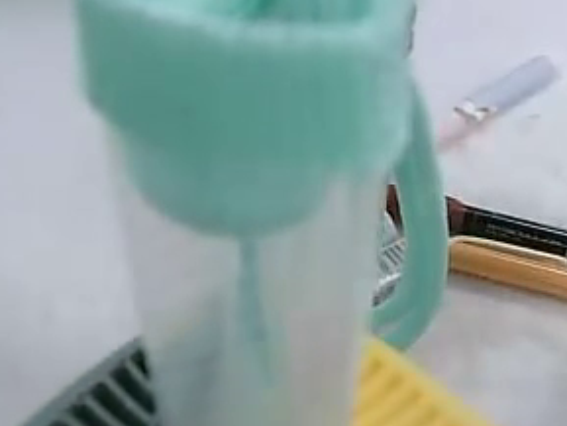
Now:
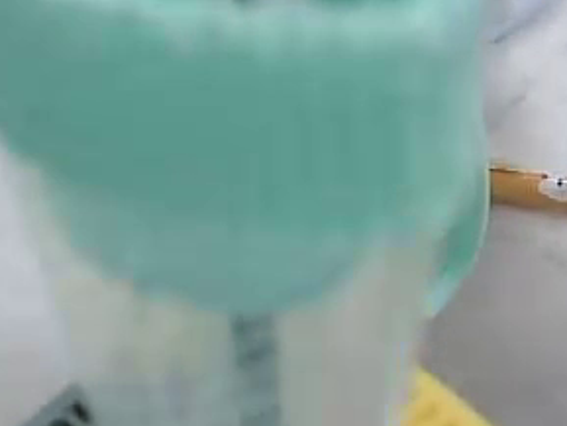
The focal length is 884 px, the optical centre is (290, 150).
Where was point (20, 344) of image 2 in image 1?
[69, 338]
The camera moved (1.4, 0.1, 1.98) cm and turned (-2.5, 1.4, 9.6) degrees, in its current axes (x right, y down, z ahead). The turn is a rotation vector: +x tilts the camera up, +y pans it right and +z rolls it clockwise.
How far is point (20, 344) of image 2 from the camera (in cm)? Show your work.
In image 1: (69, 338)
Lens distortion: small
With the camera's turn undone = (69, 338) rotated by (2.5, -1.4, -9.6) degrees = (79, 335)
Shift in x = 79 − 20 = 59 px
Pixels from centre = 79 − 290 = -211 px
Depth = (focal length × move right − pixels from centre × move ahead) ÷ shift = (884 × 1.4 − (-211) × 1.98) ÷ 59 = (1237.6 − (-417.78)) ÷ 59 = 1655.38 ÷ 59 = 28.1 cm
